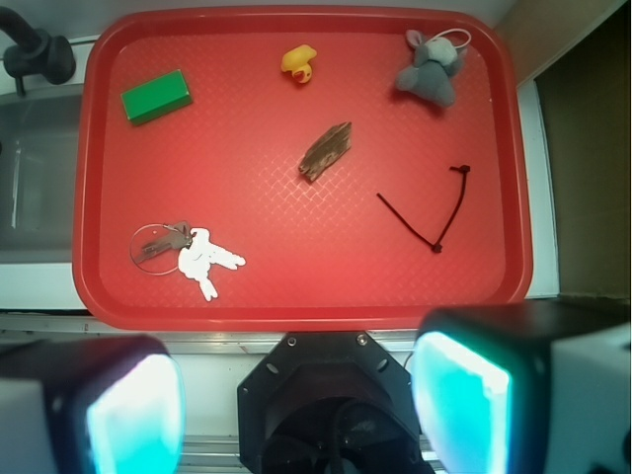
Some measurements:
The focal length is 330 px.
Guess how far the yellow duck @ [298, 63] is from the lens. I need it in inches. Estimated at 11.4in.
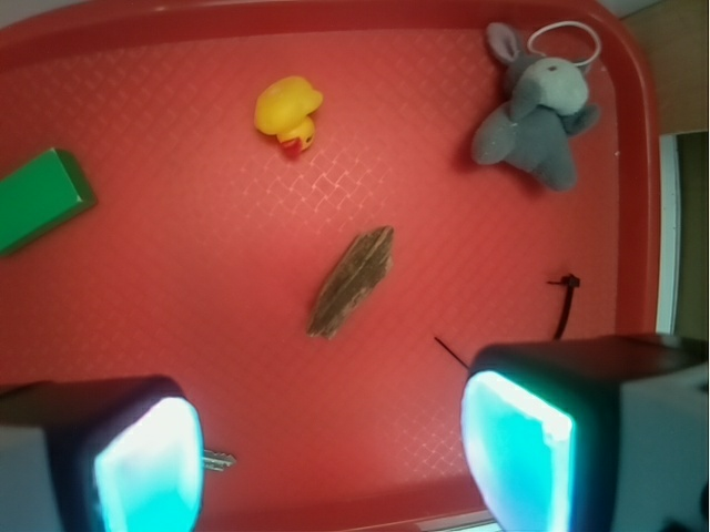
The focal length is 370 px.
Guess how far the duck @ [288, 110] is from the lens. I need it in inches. Estimated at 6.4in.
